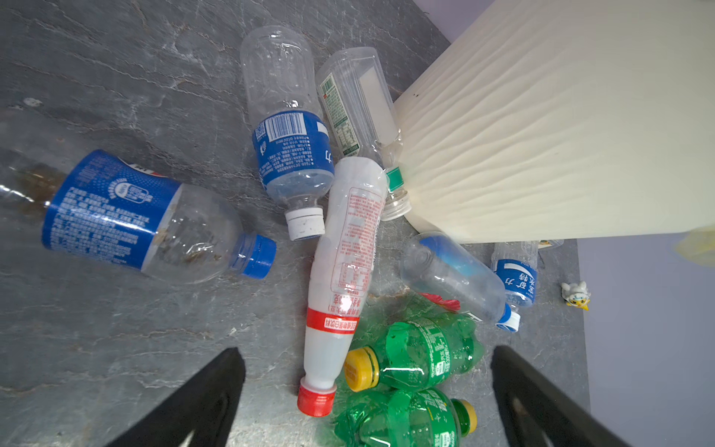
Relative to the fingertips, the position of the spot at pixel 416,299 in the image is higher.
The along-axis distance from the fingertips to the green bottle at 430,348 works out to 10 cm.
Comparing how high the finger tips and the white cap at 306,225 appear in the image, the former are lower.
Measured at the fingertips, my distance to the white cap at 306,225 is 13 cm.
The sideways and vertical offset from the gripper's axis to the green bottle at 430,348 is 7 cm to the right and 12 cm down.
